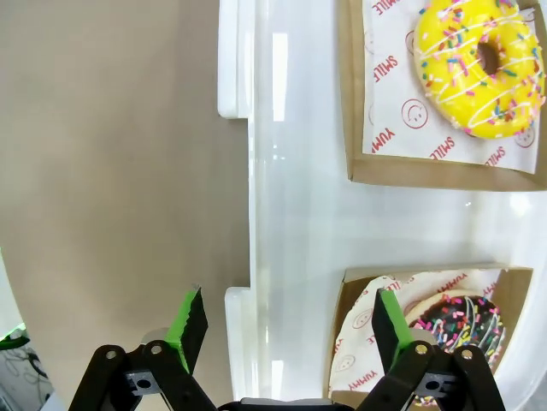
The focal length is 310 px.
### what is distance of the spot at (326, 241) to the camera
(A) 190 mm (B) 103 mm (C) 56 mm (D) 30 mm
(A)

### Which is the more distant of the dark donut at (458, 326) and the yellow donut at (479, 69)?
(A) the yellow donut (B) the dark donut
(B)

### Taking depth into account, what's the distance between the dark donut at (458, 326) and the spot at (326, 241)?
(A) 103 mm (B) 192 mm (C) 56 mm
(A)

### Give me the range from the camera to the spot at (404, 265).
(A) 52 mm (B) 192 mm (C) 80 mm (D) 124 mm
(B)

### What distance is the spot at (409, 231) from the camera at?
(A) 93 mm (B) 185 mm
(B)

### Are the camera and the spot at (445, 158) separated by more than 100 mm?
(A) No (B) Yes
(B)

### distance from camera to the spot at (373, 187)?
(A) 105 mm (B) 36 mm (C) 61 mm (D) 179 mm
(D)

### Would you say the spot at (320, 150) sits under 90 mm away from the camera?
(A) No (B) Yes
(A)

